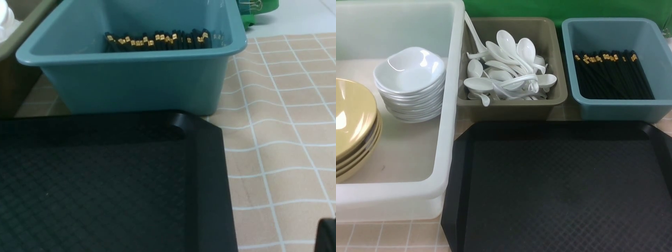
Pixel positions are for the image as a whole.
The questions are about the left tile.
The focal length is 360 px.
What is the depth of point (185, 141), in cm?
36.9
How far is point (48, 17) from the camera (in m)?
0.427
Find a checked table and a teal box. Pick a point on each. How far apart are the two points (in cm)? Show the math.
Checked table: at (329, 139), depth ≈ 36.0 cm
Teal box: at (134, 83), depth ≈ 37.3 cm
Offset across the image ≈ 20.6 cm
Depth offset = 37.3 − 36.0 = 1.3 cm
Straight-line distance = √(offset across the image² + depth offset²) = √(20.6² + 1.3²) = 20.6 cm
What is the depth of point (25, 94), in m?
0.447
